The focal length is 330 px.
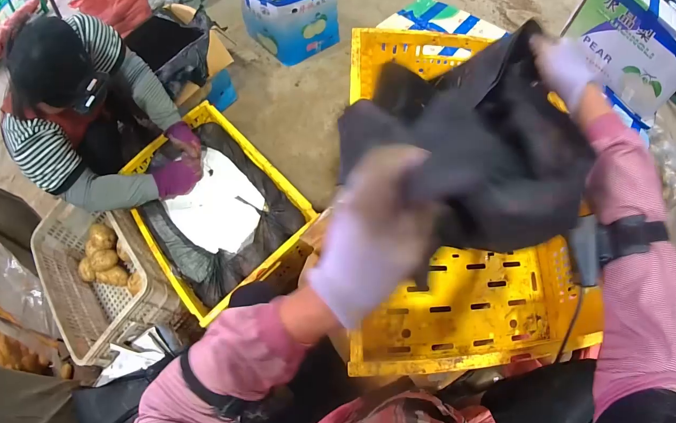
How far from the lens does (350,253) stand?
237mm

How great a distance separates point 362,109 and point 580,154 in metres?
0.30

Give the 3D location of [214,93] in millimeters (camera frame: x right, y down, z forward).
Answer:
(-482, -442, 1136)

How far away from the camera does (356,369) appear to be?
32.1cm

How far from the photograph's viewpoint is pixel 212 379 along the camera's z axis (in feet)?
0.83

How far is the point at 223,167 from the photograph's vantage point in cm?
87.0

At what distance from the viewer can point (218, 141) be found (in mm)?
929

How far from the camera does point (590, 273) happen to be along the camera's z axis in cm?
23.3

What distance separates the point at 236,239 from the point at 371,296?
0.62 m

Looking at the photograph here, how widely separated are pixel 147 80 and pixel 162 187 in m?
0.30

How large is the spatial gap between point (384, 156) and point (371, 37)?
0.45m

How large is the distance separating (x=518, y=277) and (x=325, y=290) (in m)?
0.48

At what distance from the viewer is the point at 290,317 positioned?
0.824 ft

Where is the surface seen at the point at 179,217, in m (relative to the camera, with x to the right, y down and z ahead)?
(-0.455, 0.018, 0.863)

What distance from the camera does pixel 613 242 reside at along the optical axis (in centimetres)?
21.7

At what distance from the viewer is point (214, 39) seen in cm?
92.4

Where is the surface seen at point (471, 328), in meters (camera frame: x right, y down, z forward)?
(0.233, 0.211, 0.526)
